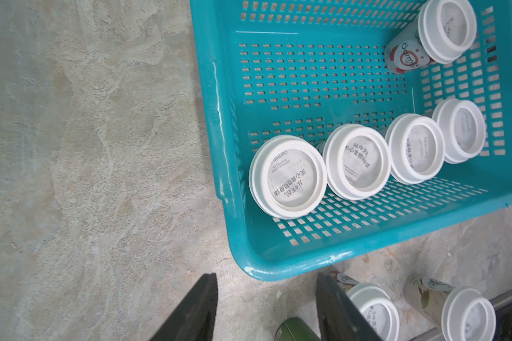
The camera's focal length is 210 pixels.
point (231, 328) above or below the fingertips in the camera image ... below
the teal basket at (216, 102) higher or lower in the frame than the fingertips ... higher
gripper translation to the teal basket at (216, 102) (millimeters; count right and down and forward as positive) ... -35, -58, 79
